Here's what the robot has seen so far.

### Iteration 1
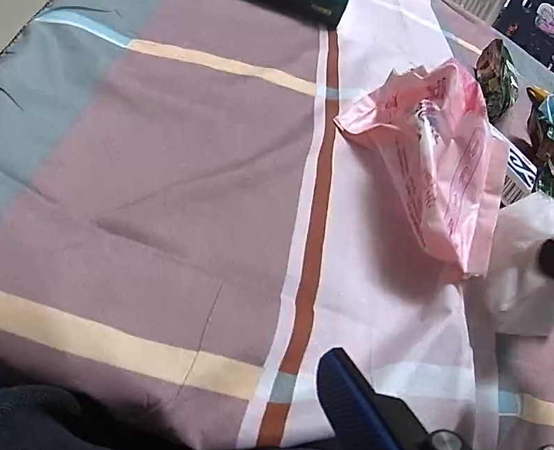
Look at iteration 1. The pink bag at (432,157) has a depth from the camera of 0.22m.
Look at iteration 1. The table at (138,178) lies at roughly 0.20m from the camera.

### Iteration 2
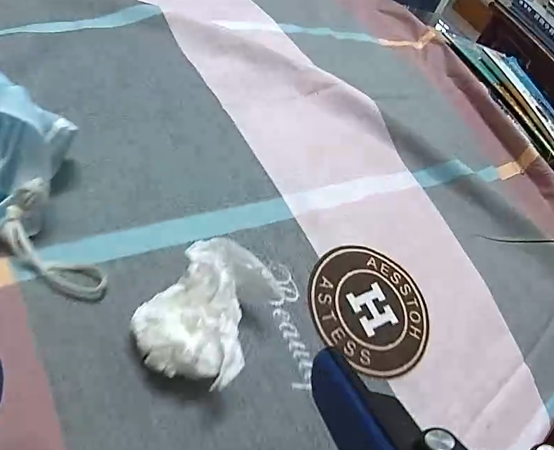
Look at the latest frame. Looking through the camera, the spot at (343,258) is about 0.25m away.
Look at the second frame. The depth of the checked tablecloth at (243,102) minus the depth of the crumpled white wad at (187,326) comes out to 0.13m.
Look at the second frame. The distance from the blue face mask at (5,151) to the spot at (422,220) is 0.26m.
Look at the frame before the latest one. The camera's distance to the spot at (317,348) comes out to 0.19m.
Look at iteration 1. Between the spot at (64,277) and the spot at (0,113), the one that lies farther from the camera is the spot at (0,113).
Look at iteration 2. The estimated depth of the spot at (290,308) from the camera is 0.21m.
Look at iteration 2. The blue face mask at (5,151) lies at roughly 0.16m from the camera.
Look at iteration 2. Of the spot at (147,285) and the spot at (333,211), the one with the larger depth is the spot at (333,211).
